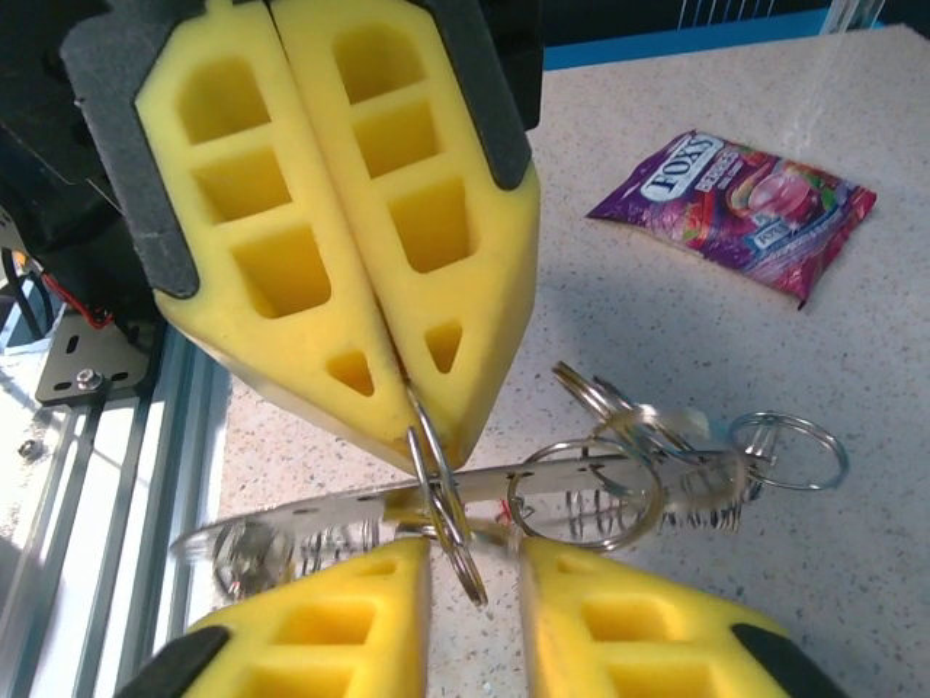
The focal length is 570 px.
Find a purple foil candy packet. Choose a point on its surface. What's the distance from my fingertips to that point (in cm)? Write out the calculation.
Where the fingertips would meet: pixel (475, 566), depth ≈ 9.3 cm
Purple foil candy packet: pixel (770, 217), depth ≈ 38.8 cm
Ahead = object depth − fingertip depth = 38.8 − 9.3 = 29.5 cm
Right of the fingertips ≈ 20.7 cm
Down from the fingertips ≈ -12.9 cm
Straight-line distance = √(ahead² + right² + down²) = √(29.5² + 20.7² + (-12.9)²) = 38.3 cm
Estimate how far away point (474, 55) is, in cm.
7.4
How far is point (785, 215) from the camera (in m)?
0.388
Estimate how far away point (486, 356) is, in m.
0.073
